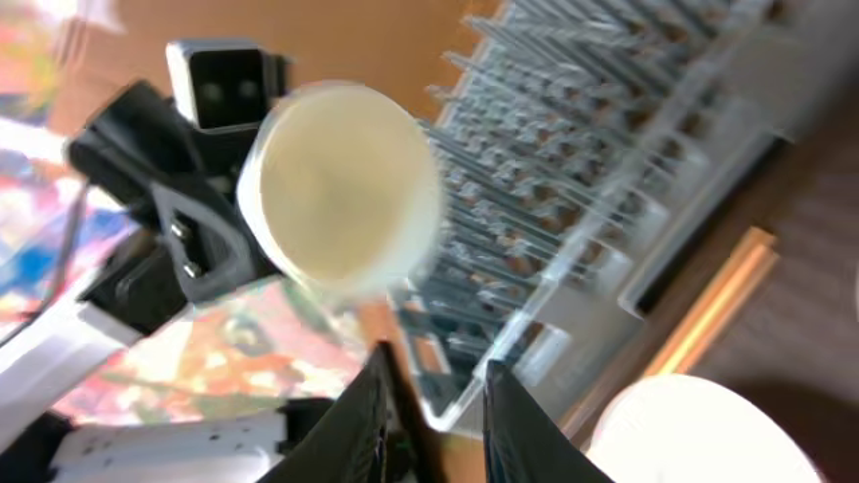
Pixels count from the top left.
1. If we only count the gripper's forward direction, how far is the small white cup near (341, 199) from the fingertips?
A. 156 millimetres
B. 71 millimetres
B. 71 millimetres
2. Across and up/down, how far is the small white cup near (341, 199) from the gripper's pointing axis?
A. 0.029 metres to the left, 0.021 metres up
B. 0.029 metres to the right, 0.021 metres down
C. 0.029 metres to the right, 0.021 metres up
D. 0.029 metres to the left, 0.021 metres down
A. 0.029 metres to the left, 0.021 metres up
